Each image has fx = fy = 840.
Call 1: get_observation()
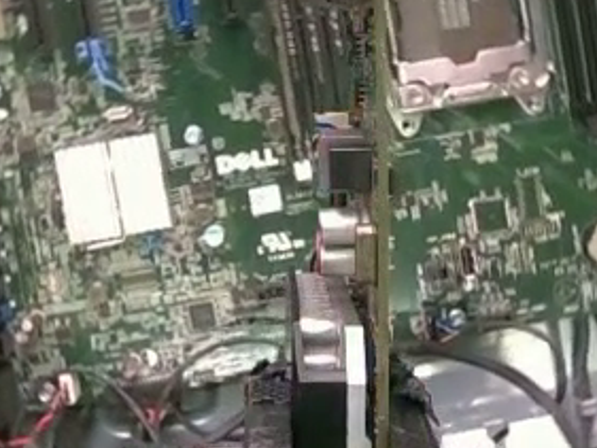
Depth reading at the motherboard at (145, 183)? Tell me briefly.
Close to 354 mm.
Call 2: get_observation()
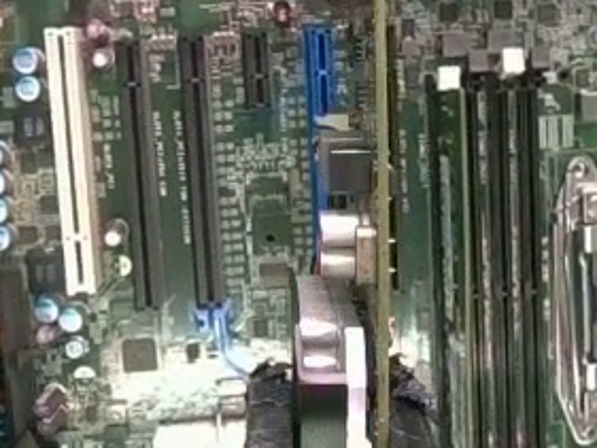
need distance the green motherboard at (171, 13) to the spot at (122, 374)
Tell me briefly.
Somewhere around 124 mm.
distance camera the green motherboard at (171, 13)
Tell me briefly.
270 mm from the camera.
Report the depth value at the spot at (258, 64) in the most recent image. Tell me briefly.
266 mm from the camera.
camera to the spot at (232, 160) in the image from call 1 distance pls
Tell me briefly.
Looks like 362 mm.
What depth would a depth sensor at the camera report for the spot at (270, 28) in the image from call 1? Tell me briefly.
355 mm.
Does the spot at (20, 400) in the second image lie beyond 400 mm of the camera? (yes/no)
no
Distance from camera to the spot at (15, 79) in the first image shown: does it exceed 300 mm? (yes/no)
yes
